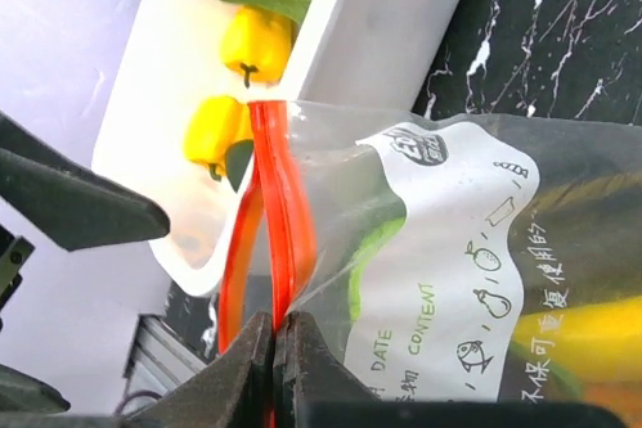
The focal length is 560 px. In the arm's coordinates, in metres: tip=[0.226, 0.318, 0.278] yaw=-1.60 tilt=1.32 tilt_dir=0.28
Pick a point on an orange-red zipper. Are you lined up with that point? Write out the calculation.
Orange-red zipper: pixel (283, 216)
Spot straight below the gripper: (639, 374)
Error right in the image ≈ 0.012 m, after correcting for the viewing angle (in raw pixels, the point is left of the landing spot)
Error up in the image ≈ 0.025 m
Image right, in the arm's axes = (cos(yaw), sin(yaw)) = (cos(-1.60), sin(-1.60)) = (-0.029, -1.000)
Image up, in the arm's axes = (-sin(yaw), cos(yaw)) = (1.000, -0.029)
Move = error right × image right + error up × image up = 0.012 × (-0.029, -1.000) + 0.025 × (1.000, -0.029) = (0.025, -0.013) m
Target = tip + move = (0.226, 0.318) + (0.025, -0.013) = (0.251, 0.305) m
Length of the move = √(0.025² + (-0.013)²) = 0.028 m
Lined up (within 0.02 m)? 0.028 ≥ 0.02, so no
